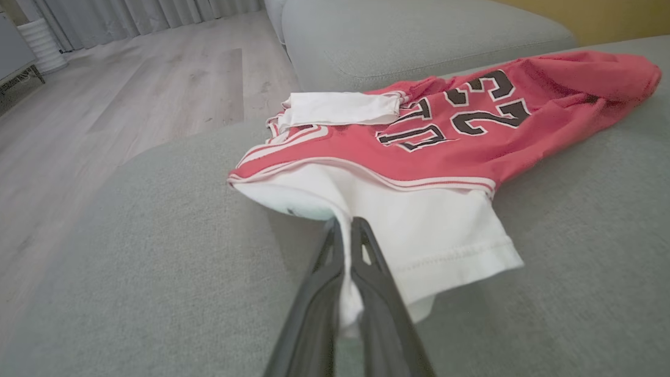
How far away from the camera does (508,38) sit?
60.0 centimetres

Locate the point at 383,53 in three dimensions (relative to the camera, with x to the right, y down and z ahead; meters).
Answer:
(0.096, -0.265, 0.596)

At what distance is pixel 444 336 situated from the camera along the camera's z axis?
0.156 meters

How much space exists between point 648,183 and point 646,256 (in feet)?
0.239

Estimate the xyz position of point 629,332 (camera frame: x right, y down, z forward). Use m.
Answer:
(0.159, 0.078, 0.143)

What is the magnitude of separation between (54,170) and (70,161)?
6.2 centimetres

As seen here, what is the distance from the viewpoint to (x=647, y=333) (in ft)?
0.464

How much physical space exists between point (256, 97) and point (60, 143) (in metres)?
0.891

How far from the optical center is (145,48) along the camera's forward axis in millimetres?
2556

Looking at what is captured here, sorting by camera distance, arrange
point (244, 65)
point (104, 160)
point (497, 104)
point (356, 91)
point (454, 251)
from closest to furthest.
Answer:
point (454, 251) < point (497, 104) < point (356, 91) < point (104, 160) < point (244, 65)

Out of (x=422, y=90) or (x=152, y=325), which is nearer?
(x=152, y=325)

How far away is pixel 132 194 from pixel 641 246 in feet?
1.440

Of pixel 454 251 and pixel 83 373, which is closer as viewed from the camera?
pixel 454 251

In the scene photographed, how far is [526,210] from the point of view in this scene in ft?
0.676

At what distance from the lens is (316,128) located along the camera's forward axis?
279mm

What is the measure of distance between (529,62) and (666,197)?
17.6cm

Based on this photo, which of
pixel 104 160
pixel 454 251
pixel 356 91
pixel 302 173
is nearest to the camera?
pixel 454 251

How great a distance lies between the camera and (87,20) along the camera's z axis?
9.397 feet

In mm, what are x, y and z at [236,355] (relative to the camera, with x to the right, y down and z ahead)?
(-56, 96, 167)

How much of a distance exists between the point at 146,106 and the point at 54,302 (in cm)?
158.1

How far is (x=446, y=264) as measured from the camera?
0.419 ft

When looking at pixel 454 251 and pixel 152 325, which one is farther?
pixel 152 325

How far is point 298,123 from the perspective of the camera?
1.013 feet
